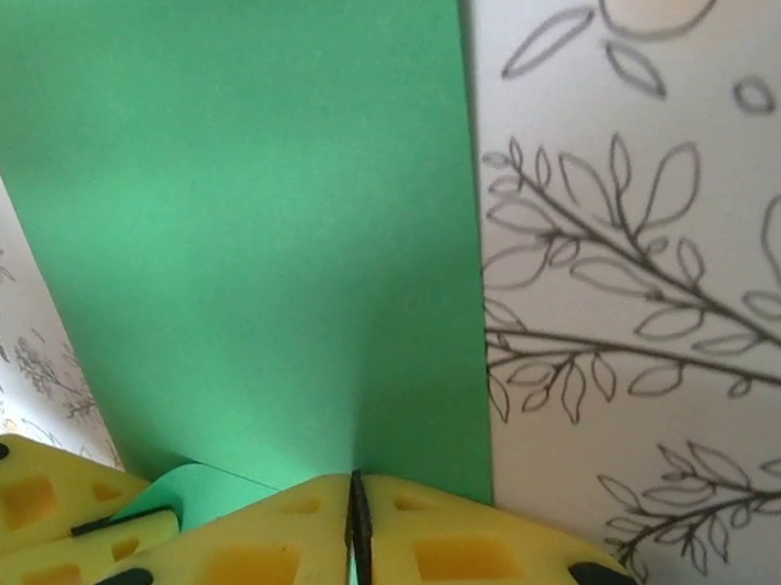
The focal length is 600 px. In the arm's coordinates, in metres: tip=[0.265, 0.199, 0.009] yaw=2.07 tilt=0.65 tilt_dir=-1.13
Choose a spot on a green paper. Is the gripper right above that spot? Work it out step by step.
Green paper: pixel (214, 89)
Going straight down, the gripper lands at: (362, 496)
Error right in the picture ≈ -0.022 m
Error up in the picture ≈ 0.061 m
Picture right, in the arm's axes = (cos(yaw), sin(yaw)) = (cos(2.07), sin(2.07)) = (-0.479, 0.878)
Picture up, in the arm's axes = (-sin(yaw), cos(yaw)) = (-0.878, -0.479)
Move = error right × picture right + error up × picture up = -0.022 × (-0.479, 0.878) + 0.061 × (-0.878, -0.479) = (-0.043, -0.049) m
Goal = tip + move = (0.265, 0.199) + (-0.043, -0.049) = (0.222, 0.150) m
Distance to move = √((-0.043)² + (-0.049)²) = 0.065 m
Lined up (within 0.02 m)? 0.065 ≥ 0.02, so no
